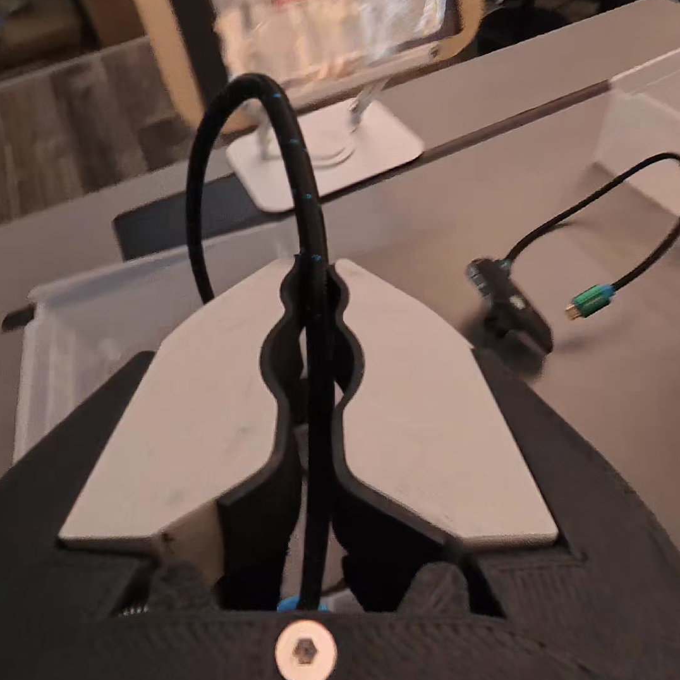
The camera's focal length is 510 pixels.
**Question:** Which sits further from the lens, the point at (351, 244) or the switch near (509, 310)?
**Answer:** That's the point at (351, 244).

**Question:** Which sits further from the lens, the point at (11, 6) or the green plug near (591, 300)?
**Answer:** That's the point at (11, 6).

**Question:** Which sits further from the lens, the point at (360, 160) or the point at (179, 641)?
**Answer:** That's the point at (360, 160).

**Question:** Which sits further from the lens, the point at (55, 358) or the point at (54, 226)?
**Answer:** That's the point at (54, 226).

**Question:** How far into the scene is the point at (285, 86), counting from the camera in centimetres?
**Answer:** 47.7 cm, roughly.

